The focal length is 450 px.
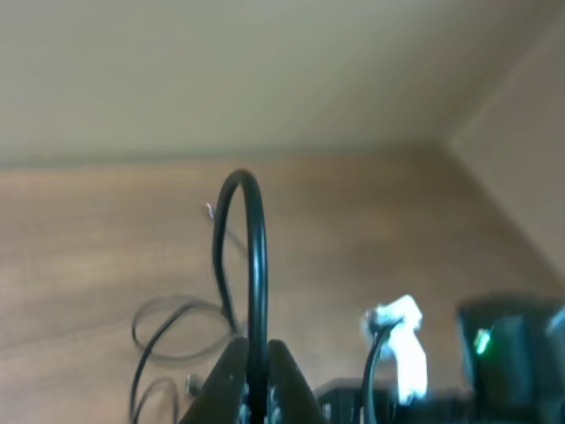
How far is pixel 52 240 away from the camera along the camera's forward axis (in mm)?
499

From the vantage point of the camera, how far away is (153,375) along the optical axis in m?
0.447

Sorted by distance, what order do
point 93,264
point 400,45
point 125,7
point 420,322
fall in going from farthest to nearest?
point 400,45
point 420,322
point 93,264
point 125,7

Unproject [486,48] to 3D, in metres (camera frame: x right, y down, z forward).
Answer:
(0.357, -0.287, 0.785)

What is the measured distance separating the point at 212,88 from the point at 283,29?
119 millimetres

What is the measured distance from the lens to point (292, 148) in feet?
2.518

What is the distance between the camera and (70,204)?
0.539 meters

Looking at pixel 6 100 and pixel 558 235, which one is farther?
pixel 558 235

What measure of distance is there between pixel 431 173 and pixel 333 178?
0.836ft

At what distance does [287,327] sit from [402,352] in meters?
0.191

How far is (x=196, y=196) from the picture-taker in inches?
24.71

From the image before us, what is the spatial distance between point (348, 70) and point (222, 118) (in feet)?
0.676

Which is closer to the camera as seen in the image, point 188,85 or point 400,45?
point 188,85

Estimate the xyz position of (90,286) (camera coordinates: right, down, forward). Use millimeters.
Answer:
(-212, 82, 482)

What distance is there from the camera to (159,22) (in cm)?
47.8

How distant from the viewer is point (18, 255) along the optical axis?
0.473 metres

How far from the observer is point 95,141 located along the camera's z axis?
567 millimetres

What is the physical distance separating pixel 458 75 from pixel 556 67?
16.1cm

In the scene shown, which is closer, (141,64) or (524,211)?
(141,64)

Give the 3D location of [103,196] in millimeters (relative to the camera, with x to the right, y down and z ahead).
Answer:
(-234, -21, 566)

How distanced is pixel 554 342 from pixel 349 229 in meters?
0.436

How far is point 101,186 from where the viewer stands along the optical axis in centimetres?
57.5

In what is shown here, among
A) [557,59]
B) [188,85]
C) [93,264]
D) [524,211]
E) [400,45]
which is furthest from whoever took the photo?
[524,211]
